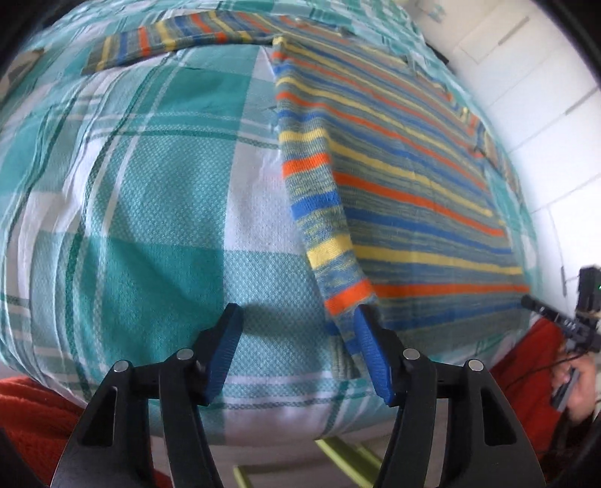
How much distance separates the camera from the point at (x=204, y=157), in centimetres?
Roughly 13.2 centimetres from the viewpoint.
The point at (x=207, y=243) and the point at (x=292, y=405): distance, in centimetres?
Just about 10.7 centimetres.
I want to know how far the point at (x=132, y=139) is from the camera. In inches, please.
Depth: 4.6 inches.
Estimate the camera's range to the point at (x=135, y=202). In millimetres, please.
The depth is 108 millimetres.
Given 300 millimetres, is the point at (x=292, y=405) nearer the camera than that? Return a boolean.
True
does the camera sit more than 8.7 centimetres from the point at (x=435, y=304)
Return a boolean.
True
